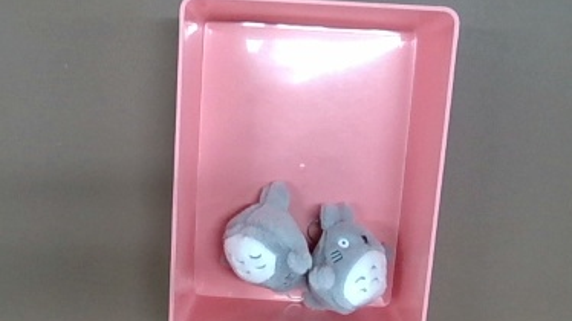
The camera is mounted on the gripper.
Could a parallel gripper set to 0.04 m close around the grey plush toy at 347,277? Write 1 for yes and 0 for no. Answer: 0
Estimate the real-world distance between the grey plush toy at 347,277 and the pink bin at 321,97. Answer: 0.188 m
